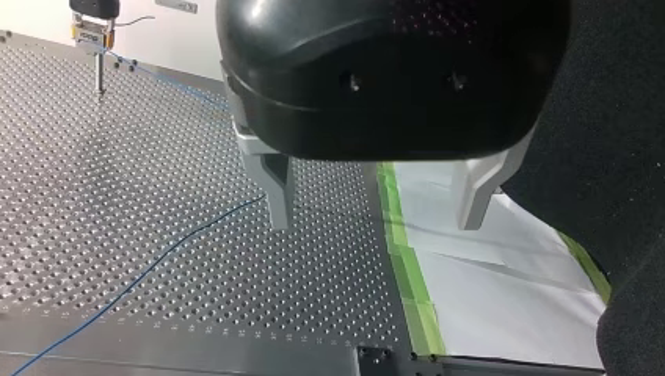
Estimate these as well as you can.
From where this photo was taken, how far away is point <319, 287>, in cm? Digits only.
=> 68.8
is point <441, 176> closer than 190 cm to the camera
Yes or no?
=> Yes.
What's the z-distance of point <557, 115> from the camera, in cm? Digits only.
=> 96.7
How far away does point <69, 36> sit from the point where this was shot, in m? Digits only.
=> 1.031
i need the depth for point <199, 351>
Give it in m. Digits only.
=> 0.556
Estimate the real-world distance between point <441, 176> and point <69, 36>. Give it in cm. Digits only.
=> 86.3
